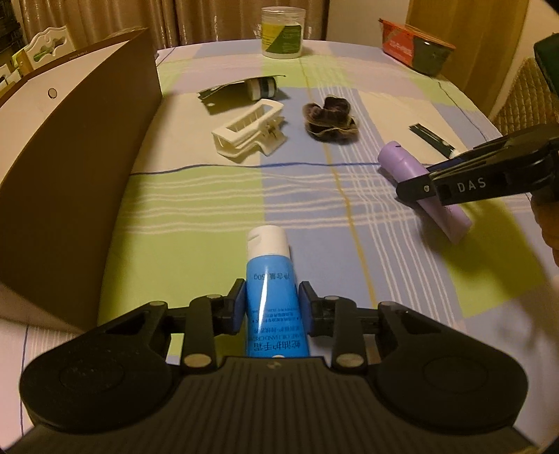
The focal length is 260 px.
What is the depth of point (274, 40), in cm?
40.2
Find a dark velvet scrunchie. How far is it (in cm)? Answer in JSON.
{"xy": [328, 116], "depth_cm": 25.6}
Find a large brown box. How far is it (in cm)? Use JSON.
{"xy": [70, 167], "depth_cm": 13.5}
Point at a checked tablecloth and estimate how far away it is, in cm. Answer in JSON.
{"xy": [195, 195], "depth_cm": 22.7}
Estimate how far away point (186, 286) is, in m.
0.176
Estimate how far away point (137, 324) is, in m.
0.076
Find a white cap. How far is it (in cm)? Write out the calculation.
Location: (268, 242)
Endpoints: (247, 243), (287, 242)
Size in pixels = √((287 - 247)² + (243 - 242)²) = 40 px
Actual size ≈ 2.5 cm
Distance from the camera = focal length × actual size / size in pixels = 260 × 2.5 / 40 = 16.2 cm
